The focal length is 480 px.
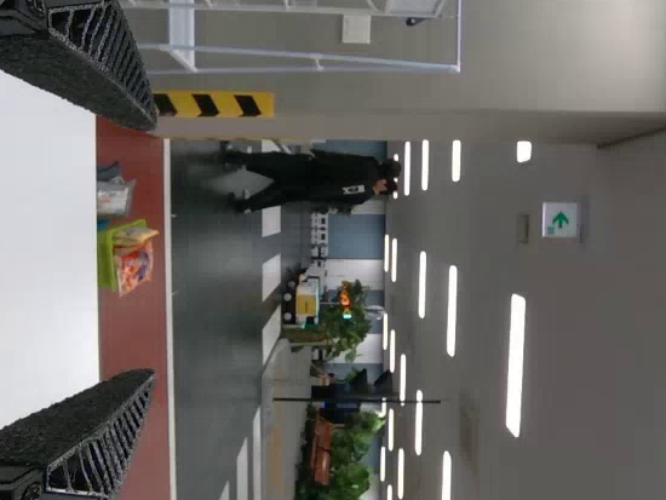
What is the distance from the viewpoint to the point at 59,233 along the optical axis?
515 mm

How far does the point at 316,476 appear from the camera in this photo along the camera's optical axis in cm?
1116.9

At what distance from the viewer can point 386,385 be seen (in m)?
7.099

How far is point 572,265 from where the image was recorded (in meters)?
3.258

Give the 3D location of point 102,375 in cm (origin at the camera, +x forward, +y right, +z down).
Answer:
(223.4, -107.7, 58.9)

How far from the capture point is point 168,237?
10.209 feet

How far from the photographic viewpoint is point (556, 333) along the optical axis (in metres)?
3.489

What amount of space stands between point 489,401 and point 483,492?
1067mm

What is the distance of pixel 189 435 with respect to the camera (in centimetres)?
355.4

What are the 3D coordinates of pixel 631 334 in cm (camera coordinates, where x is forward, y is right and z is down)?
(258.8, 165.9, 47.1)

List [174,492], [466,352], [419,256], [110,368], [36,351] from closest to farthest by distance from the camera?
[36,351], [110,368], [174,492], [466,352], [419,256]

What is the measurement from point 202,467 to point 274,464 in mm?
3861

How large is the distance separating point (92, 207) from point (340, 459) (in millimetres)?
13032

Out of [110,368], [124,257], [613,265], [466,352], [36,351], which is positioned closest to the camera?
[36,351]

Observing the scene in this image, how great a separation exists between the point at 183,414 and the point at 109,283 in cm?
182.1

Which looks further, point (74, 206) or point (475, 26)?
point (475, 26)

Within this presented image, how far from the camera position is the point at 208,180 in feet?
13.331

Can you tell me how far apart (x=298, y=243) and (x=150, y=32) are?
970.9 cm

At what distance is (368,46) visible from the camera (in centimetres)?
208.2

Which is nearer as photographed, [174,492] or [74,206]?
[74,206]

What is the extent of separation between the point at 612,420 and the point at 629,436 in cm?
16.3

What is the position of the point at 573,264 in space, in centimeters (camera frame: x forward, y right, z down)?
(323.9, 166.2, 10.0)

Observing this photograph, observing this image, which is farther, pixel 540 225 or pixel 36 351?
pixel 540 225
